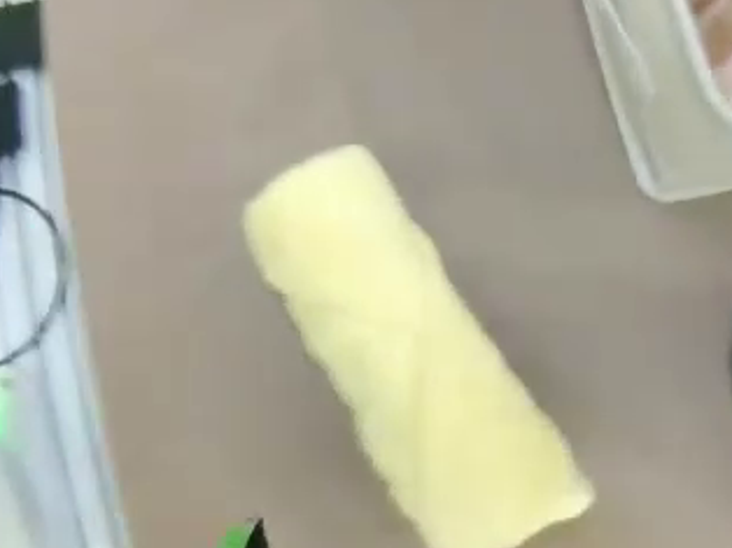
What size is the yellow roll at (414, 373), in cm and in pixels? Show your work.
True span ≈ 21.5 cm
Edge pixels: (281, 174), (525, 539)
Apparent span = √((525 - 281)² + (539 - 174)²) = 439 px
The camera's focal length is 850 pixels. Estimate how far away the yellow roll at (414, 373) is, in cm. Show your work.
Distance = focal length × true span / apparent span = 850 × 21.5 / 439 = 41.6 cm
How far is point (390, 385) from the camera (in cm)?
40.6
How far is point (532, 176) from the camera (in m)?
0.493
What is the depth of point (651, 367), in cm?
49.3
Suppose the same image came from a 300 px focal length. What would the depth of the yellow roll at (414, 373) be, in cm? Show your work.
Distance = focal length × true span / apparent span = 300 × 21.5 / 439 = 14.7 cm
